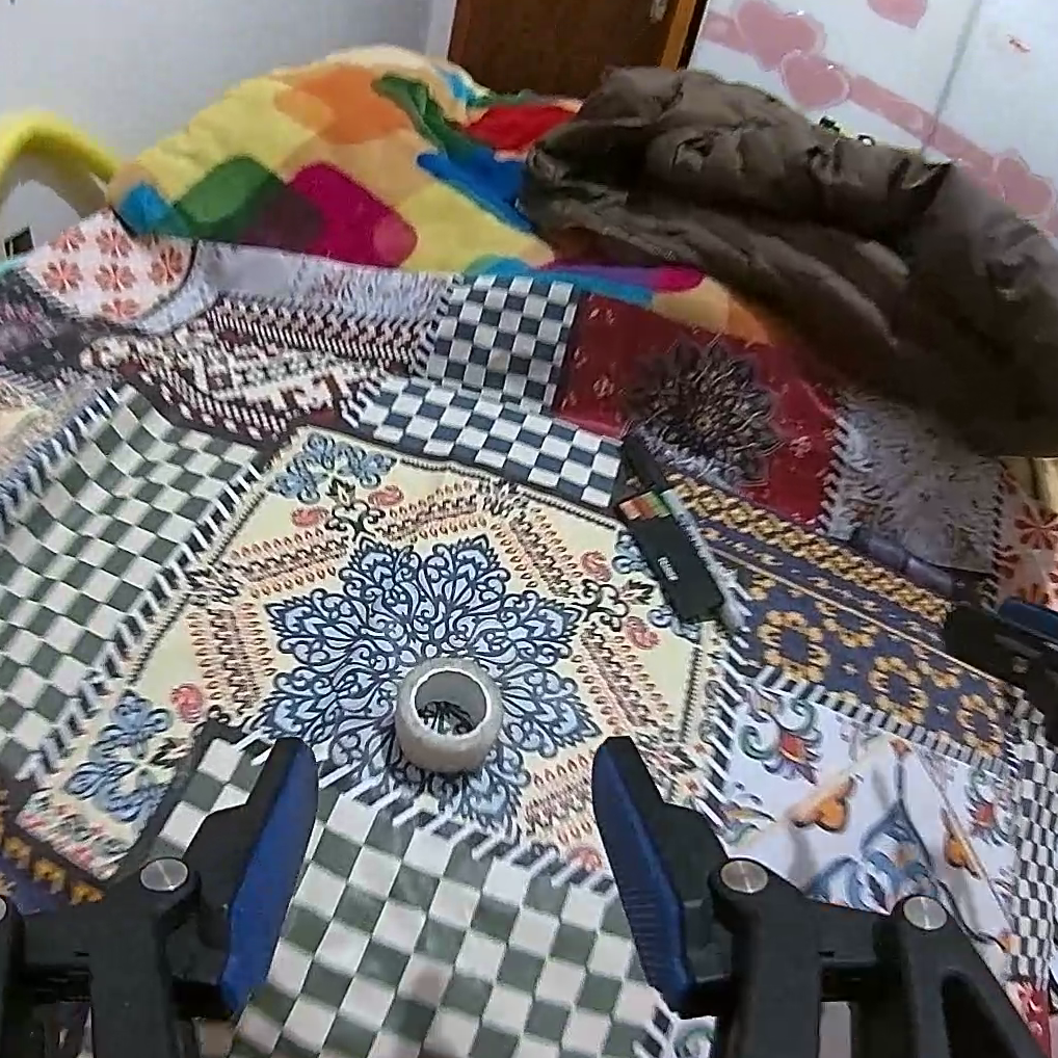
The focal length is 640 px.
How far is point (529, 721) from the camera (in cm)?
24.5
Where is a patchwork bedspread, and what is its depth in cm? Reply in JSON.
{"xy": [157, 516], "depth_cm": 28.5}
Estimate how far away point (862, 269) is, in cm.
32.9
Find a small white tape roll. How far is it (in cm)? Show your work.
Location: (457, 684)
Edge pixels: (448, 658), (448, 773)
Span in the image = 773 - 658 = 115 px
Actual span ≈ 4.1 cm
Depth = focal length · actual span / span in the image = 640 · 4.1 / 115 = 22.8 cm
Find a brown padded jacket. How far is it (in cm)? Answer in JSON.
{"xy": [891, 262], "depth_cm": 31.5}
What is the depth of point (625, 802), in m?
0.097
